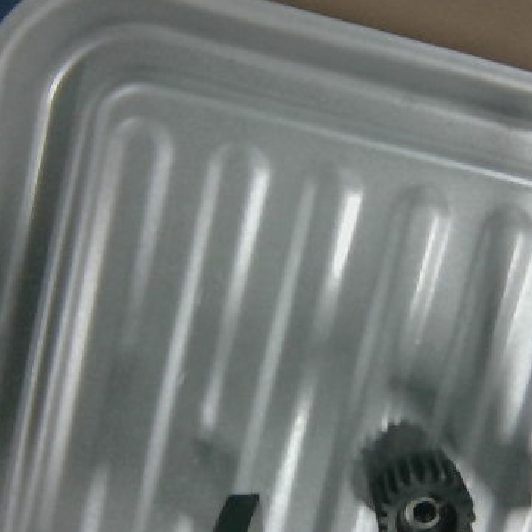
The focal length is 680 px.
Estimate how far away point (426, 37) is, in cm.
14.4
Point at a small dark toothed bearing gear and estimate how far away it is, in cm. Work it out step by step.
Pixel: (421, 497)
Edges: (376, 513), (457, 472)
Size in the image = sqrt((457 - 376)^2 + (513 - 472)^2) = 91 px
True size ≈ 2.0 cm
Depth = focal length * true size / size in the image = 680 * 2.0 / 91 = 14.9 cm
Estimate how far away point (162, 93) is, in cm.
13.9
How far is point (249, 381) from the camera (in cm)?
14.9
